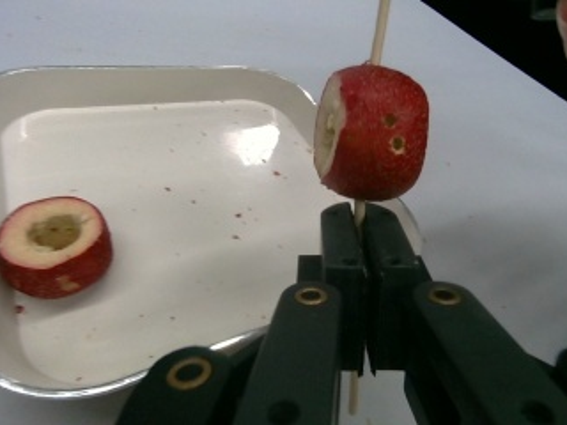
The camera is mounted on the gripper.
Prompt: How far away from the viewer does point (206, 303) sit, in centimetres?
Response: Point (206, 303) sits about 13.3 centimetres away.

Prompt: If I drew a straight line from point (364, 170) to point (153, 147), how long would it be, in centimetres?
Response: My estimate is 13.3 centimetres.

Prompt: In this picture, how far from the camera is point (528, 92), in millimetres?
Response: Estimated at 366 millimetres.

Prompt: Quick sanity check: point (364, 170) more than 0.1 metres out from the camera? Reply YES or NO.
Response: NO

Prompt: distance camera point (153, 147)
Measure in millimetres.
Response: Point (153, 147) sits about 182 millimetres away.

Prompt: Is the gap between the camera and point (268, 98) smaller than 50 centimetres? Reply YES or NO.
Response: YES

